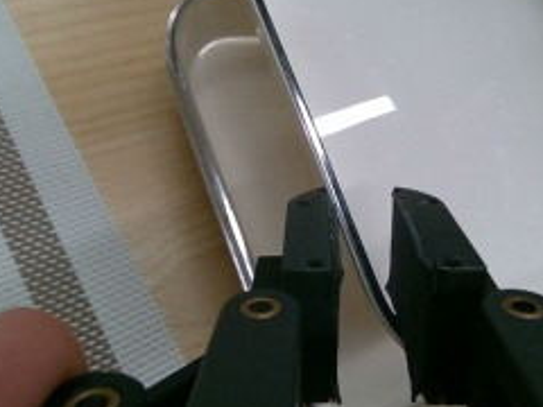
Weighing pixel <501, 89> against pixel <455, 188> for camera distance, the nearer is pixel <455, 188>.
The depth of pixel <503, 132> is 158 mm.
The vector from pixel <503, 132> to pixel <455, 188> has a length of 36 mm.
Comparing pixel <541, 281> with pixel <59, 55>, the object at greater depth is pixel <59, 55>.
From where the picture was taken, pixel <243, 105> is about 172 mm away.
Looking through the camera, pixel <469, 28> is about 170 mm away.
